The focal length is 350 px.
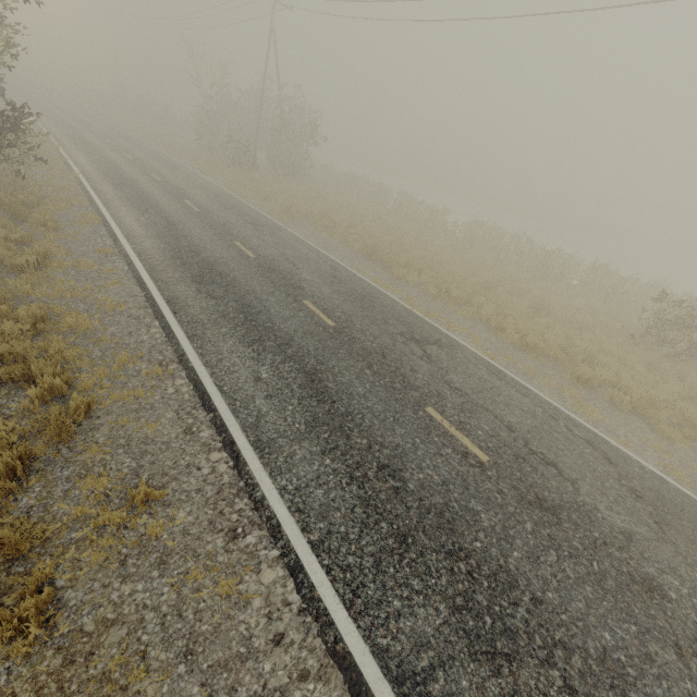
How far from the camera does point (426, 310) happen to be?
12.0 meters

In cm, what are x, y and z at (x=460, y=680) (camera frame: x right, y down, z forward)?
(116, 344, 361)

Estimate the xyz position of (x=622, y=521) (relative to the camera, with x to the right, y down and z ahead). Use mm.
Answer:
(4562, 2875, 5805)

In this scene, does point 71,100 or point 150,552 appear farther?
point 71,100

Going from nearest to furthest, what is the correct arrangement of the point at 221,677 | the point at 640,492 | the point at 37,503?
the point at 221,677
the point at 37,503
the point at 640,492

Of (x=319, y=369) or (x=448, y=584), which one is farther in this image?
(x=319, y=369)

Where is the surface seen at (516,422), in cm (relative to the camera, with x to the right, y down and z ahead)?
(364, 159, 754)

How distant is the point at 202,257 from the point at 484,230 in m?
18.0

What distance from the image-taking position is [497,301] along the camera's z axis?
1472 centimetres

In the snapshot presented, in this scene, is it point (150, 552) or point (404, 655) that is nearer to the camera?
point (404, 655)

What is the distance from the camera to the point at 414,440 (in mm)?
6344

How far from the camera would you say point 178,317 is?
8281 mm

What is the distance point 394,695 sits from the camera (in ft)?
11.3

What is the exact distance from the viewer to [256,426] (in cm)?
595

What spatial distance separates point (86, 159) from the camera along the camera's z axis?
788 inches

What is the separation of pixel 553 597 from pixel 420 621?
1875mm

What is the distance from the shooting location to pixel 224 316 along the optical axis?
8.67 m

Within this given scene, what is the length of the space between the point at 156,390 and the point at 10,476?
88.4 inches

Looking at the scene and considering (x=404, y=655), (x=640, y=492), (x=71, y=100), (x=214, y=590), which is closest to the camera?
(x=404, y=655)

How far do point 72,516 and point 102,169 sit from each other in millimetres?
21131
